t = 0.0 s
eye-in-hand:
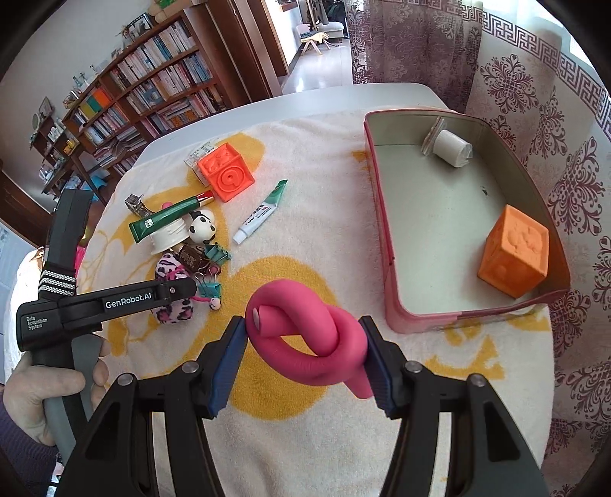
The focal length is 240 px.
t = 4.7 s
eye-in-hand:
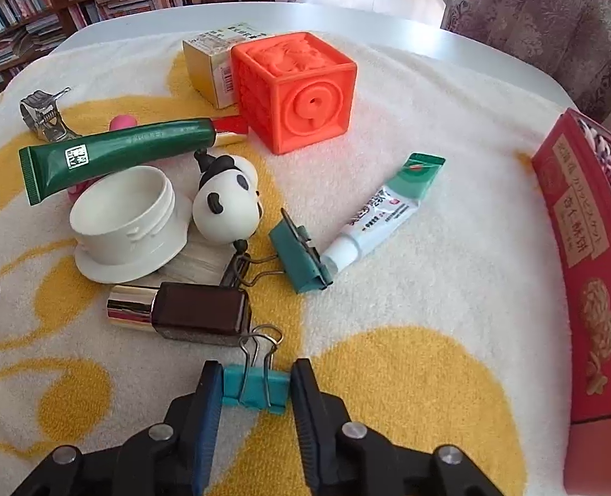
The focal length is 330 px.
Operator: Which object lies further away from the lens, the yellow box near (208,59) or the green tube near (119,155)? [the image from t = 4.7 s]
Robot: the yellow box
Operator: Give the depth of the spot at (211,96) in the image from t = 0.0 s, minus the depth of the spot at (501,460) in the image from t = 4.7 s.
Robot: 39.3 inches
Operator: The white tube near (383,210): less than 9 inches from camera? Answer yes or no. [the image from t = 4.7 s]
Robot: yes
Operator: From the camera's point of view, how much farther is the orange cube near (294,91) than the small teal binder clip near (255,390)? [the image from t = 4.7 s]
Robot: 1.6 inches
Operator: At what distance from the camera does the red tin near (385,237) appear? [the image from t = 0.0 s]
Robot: 6.6 inches
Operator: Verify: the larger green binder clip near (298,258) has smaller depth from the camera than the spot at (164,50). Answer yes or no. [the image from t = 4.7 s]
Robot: yes
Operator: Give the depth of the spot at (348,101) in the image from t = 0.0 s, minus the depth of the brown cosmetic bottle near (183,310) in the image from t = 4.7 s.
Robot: 10.0 inches
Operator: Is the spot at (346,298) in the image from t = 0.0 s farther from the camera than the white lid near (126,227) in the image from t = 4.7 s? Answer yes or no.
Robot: yes
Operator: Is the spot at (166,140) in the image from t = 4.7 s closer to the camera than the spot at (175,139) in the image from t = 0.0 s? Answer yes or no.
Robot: yes
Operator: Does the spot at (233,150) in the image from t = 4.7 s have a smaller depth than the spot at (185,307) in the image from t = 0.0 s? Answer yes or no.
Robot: yes
